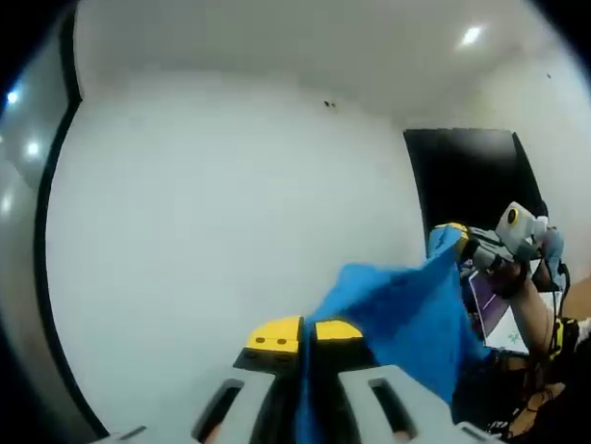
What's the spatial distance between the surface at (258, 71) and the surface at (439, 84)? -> 1.535 m.
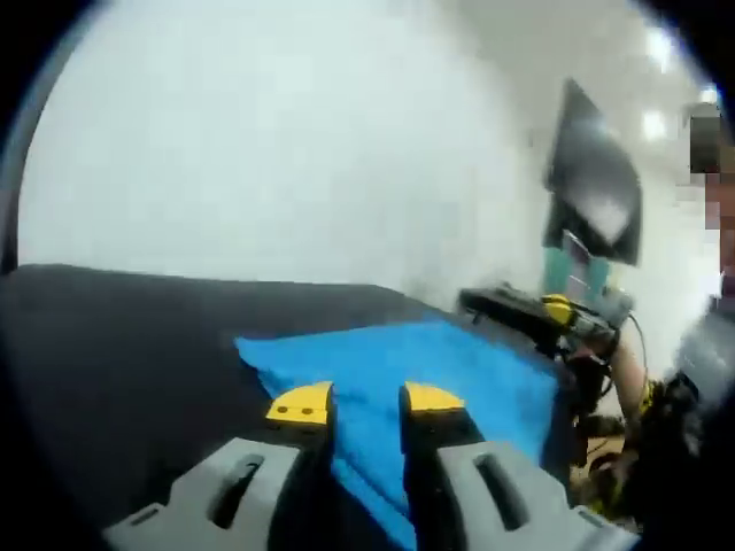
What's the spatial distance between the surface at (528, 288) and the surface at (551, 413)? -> 2.250 m.
